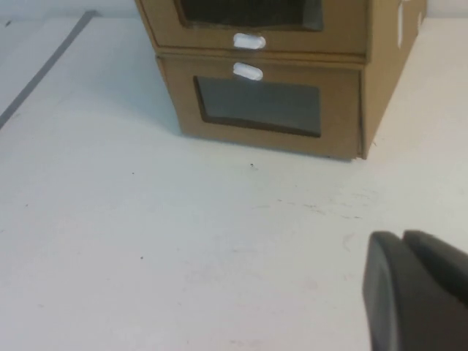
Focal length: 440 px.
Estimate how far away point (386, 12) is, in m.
0.471
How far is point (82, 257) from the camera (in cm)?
57.1
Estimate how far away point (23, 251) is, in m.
0.604
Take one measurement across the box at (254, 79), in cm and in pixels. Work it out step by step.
Real span ≈ 32.2 cm
Edges: (164, 79), (398, 79)
Span in the image = 398 − 164 = 234 px
